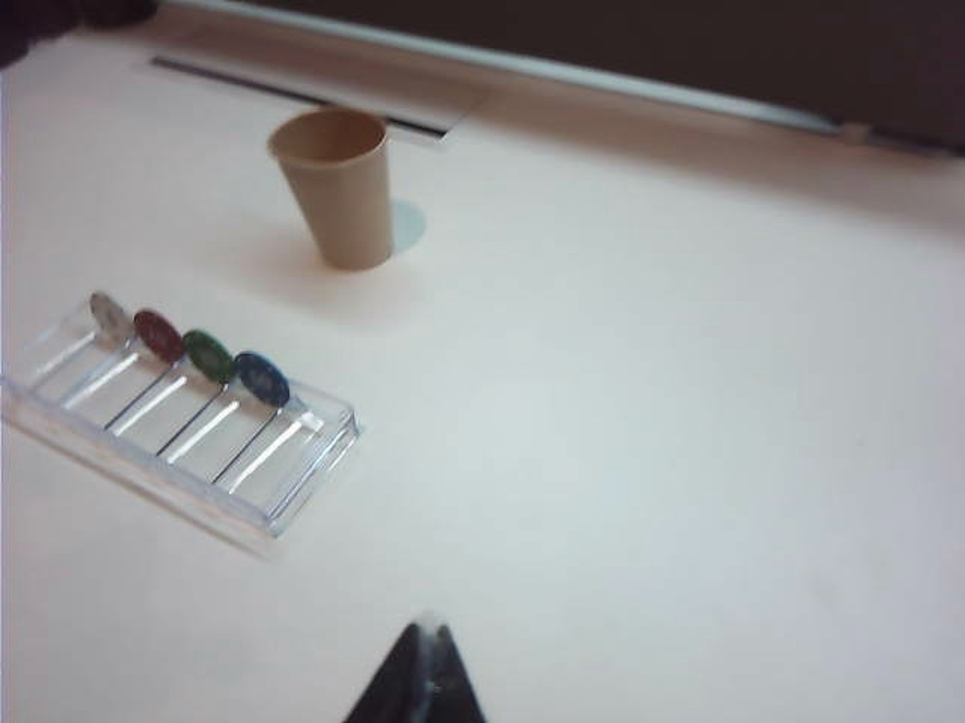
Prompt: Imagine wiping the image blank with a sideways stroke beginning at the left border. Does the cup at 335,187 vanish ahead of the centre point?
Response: yes

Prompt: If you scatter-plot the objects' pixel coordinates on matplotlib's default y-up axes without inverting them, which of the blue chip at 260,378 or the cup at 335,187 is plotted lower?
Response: the cup

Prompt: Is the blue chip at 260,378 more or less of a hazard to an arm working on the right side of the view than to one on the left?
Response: less

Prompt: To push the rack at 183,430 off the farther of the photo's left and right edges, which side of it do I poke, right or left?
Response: left

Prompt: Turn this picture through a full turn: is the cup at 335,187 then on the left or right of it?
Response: left

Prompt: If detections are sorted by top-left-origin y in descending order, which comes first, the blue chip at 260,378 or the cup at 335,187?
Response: the blue chip

